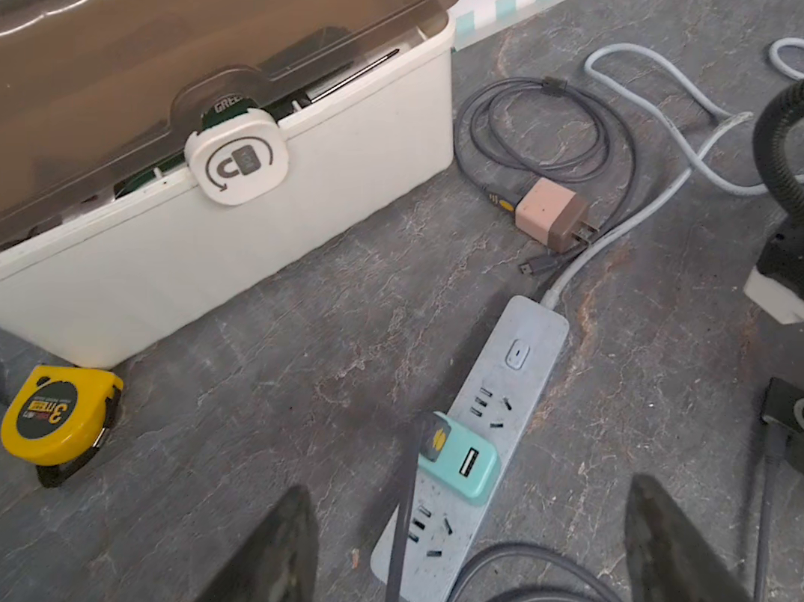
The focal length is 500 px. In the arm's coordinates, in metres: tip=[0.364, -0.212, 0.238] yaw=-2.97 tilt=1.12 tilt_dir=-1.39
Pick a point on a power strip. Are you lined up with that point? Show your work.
Power strip: pixel (515, 387)
Going straight down, the gripper lands at: (481, 595)
Error right in the picture ≈ 0.024 m
Error up in the picture ≈ 0.099 m
Picture right, in the arm's axes = (cos(yaw), sin(yaw)) = (cos(-2.97), sin(-2.97)) = (-0.985, -0.171)
Picture up, in the arm's axes = (-sin(yaw), cos(yaw)) = (0.171, -0.985)
Move = error right × picture right + error up × picture up = 0.024 × (-0.985, -0.171) + 0.099 × (0.171, -0.985) = (-0.007, -0.102) m
Goal = tip + move = (0.364, -0.212) + (-0.007, -0.102) = (0.357, -0.314) m
Distance to move = √((-0.007)² + (-0.102)²) = 0.102 m
Lined up (within 0.02 m)? 0.102 ≥ 0.02, so no
